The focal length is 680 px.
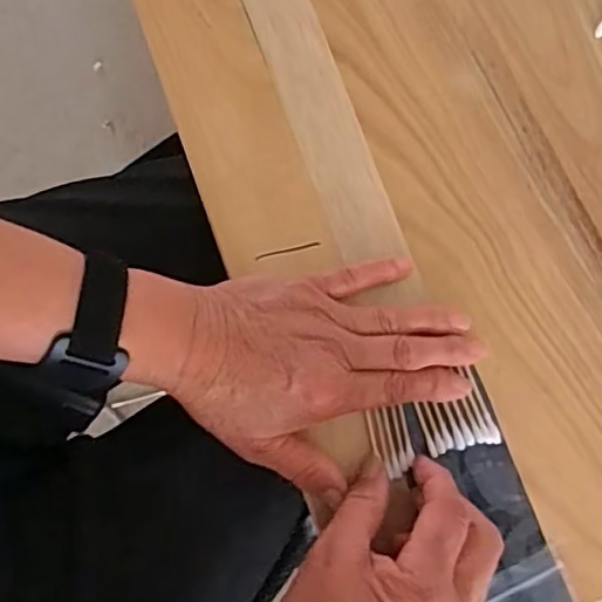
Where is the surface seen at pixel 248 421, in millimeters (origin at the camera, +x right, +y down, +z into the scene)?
(-25, 58, 354)

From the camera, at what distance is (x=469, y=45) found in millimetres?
419

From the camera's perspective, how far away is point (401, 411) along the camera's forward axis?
0.389m

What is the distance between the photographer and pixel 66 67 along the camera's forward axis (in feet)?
3.071

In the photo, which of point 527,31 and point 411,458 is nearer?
point 411,458

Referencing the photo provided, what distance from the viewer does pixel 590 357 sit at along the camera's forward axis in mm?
393

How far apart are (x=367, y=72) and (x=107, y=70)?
2.091 feet

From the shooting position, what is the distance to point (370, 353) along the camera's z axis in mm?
371

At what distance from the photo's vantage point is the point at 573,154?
0.411 meters

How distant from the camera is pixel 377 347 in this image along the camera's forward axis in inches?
14.63

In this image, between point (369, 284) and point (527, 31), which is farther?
point (527, 31)

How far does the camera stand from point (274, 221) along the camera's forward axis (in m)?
0.401

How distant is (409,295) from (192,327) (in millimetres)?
129

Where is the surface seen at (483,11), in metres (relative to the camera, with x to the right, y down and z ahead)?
(0.120, -0.191, 0.422)

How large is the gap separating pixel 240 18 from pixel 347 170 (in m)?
0.123

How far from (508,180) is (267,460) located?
0.215m

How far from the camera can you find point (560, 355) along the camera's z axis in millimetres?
393

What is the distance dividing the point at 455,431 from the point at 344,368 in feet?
0.244

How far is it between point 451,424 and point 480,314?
0.210 ft

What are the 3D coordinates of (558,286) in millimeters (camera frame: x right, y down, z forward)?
(152, -10, 398)
